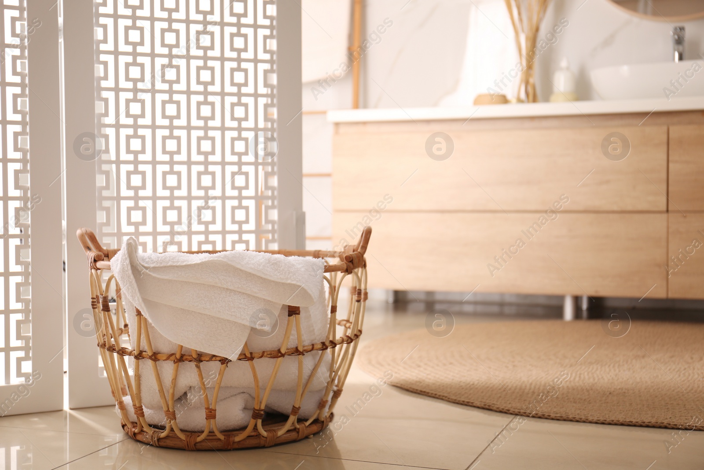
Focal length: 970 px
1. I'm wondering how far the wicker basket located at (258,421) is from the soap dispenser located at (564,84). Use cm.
211.4 cm.
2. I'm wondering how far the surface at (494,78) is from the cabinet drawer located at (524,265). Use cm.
90.3 cm.
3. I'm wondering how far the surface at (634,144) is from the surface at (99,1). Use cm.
164.1 cm.
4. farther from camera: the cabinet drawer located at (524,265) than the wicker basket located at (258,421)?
Yes.
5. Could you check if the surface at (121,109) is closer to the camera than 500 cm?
Yes.
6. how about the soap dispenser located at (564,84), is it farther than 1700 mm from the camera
Yes.
